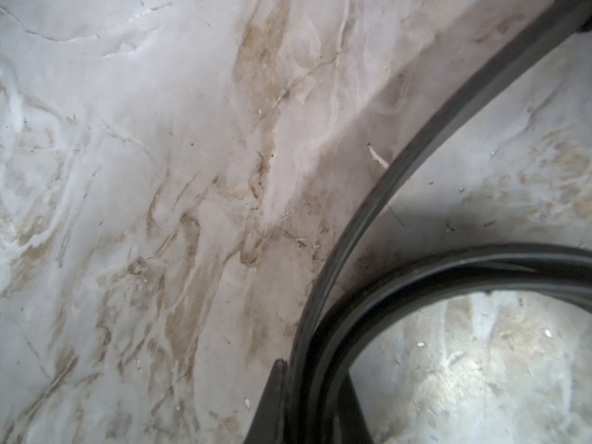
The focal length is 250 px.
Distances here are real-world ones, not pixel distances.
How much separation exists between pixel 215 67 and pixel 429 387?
15.1 cm

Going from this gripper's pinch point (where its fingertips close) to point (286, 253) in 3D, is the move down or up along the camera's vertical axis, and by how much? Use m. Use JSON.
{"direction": "up", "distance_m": 0.041}

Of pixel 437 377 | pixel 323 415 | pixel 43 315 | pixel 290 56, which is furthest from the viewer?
pixel 43 315

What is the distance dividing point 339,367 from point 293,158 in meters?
0.075

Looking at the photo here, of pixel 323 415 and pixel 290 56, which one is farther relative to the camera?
pixel 290 56

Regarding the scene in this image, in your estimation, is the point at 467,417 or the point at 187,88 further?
the point at 187,88

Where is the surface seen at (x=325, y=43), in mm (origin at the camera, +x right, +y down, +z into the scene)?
(12, -68, 105)

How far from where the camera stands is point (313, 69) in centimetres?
10.5

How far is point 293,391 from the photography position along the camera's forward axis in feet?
0.252

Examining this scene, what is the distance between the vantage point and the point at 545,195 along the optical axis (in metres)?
0.083

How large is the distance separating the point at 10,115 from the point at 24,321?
0.112 metres

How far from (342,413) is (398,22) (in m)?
0.127

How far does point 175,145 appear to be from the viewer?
0.393ft

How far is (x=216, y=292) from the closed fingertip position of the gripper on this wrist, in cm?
4.7

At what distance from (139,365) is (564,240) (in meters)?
0.179

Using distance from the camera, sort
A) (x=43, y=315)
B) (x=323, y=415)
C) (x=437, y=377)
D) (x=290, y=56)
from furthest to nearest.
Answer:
(x=43, y=315) → (x=290, y=56) → (x=437, y=377) → (x=323, y=415)

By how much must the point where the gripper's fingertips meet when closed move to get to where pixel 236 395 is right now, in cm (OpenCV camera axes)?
(-2.6, 1.6, 1.2)

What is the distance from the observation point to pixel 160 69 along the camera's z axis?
0.124m

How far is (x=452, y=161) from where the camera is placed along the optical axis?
0.091 m

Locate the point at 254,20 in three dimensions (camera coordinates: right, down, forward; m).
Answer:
(-0.018, -0.083, 0.113)

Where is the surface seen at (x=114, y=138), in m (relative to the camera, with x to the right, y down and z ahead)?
(-0.092, -0.040, 0.129)

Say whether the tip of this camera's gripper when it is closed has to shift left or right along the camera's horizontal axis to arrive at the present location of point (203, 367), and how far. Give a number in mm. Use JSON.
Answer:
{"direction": "left", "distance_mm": 42}

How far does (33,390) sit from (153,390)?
81mm

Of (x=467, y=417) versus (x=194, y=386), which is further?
(x=194, y=386)

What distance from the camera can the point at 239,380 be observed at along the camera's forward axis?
0.105 meters

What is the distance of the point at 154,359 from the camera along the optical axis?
0.117 m

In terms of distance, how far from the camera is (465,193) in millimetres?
89
